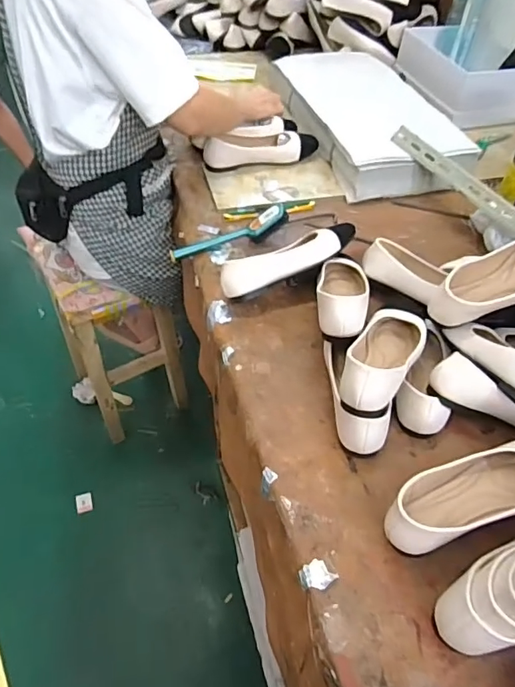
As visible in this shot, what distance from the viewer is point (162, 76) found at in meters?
0.819

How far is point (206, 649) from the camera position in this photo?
3.419 ft

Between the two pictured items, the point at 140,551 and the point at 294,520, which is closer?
the point at 294,520

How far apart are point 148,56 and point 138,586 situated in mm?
1080

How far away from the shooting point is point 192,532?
1.209m

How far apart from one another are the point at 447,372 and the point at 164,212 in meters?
0.644

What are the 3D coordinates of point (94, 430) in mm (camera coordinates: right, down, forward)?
(-475, 257, 1398)

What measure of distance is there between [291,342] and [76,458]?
2.854ft

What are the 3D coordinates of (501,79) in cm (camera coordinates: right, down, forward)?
(59.8, -64.1, 124.5)

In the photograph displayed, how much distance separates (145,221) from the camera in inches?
38.14

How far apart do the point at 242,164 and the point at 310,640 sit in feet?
2.842

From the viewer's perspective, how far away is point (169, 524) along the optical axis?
1.228m

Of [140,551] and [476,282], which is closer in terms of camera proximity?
[476,282]

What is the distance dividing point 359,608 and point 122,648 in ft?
2.633

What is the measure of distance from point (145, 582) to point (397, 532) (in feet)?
2.733

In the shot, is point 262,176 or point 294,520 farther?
point 262,176

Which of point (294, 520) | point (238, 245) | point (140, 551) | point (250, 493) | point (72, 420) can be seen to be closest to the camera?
point (294, 520)

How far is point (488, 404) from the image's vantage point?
0.589 meters

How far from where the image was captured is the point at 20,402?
145.2 cm

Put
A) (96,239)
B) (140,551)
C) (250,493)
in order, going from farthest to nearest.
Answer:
(140,551) > (96,239) > (250,493)

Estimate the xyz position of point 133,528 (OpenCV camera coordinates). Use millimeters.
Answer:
(-321, 483, 1220)

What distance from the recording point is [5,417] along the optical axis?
1.410 metres

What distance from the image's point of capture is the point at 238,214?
0.925 meters
